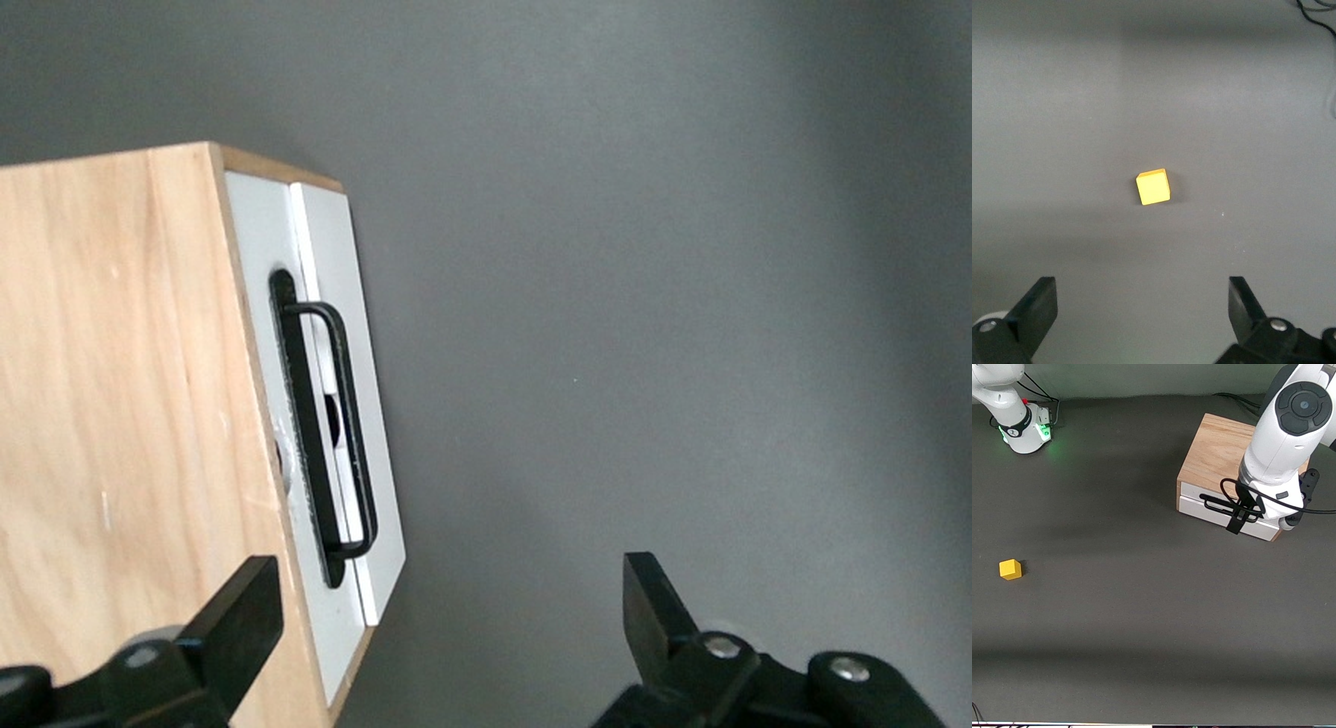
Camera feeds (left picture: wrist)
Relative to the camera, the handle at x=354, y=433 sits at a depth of 0.368 m.
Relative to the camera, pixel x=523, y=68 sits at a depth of 0.460 m.
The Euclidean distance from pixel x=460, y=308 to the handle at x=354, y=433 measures 0.173 m.
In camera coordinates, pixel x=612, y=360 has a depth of 0.502 m.
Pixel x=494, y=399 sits 0.517 m from the camera.
